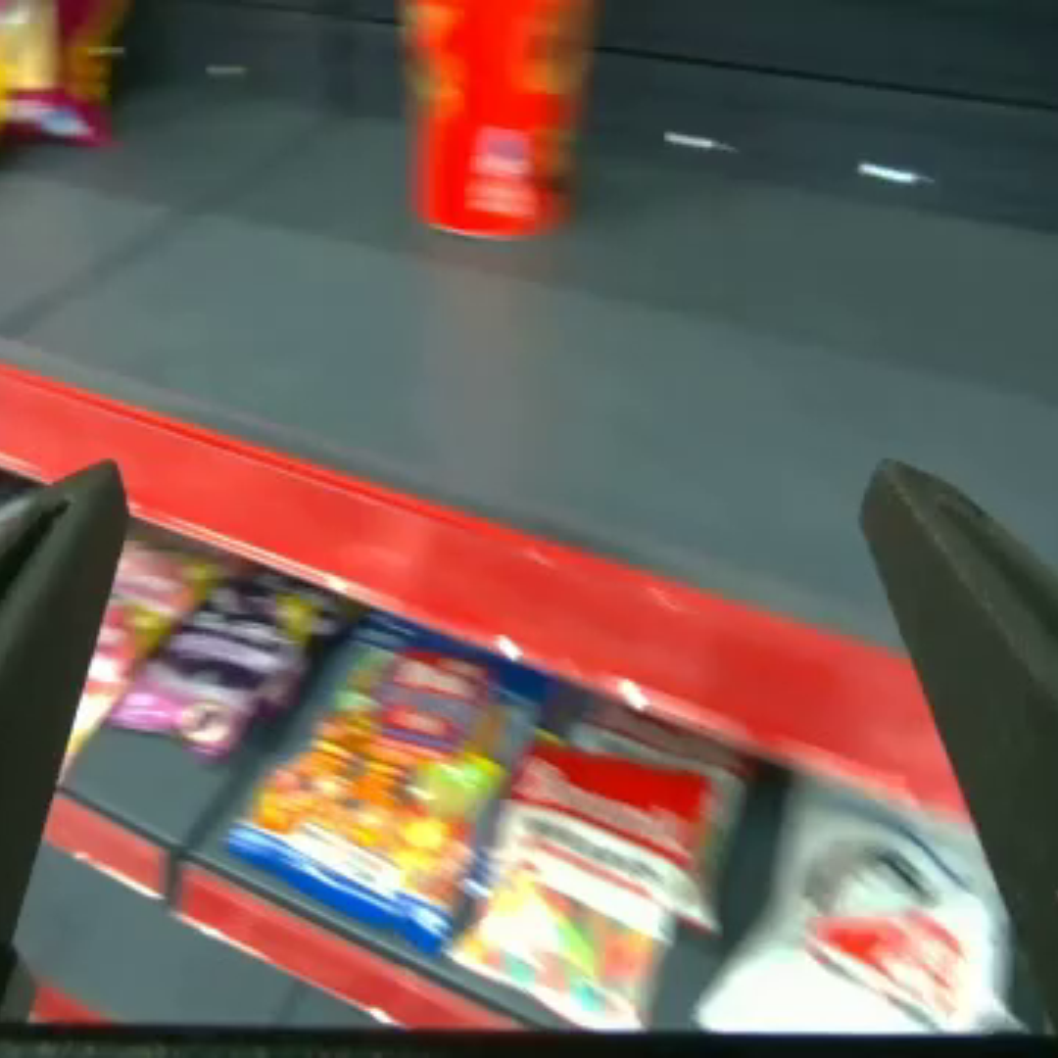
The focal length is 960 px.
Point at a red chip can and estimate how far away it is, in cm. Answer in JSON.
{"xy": [498, 48], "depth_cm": 38.8}
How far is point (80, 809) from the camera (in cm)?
71.3
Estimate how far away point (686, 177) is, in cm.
50.1
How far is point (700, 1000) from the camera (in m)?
0.605
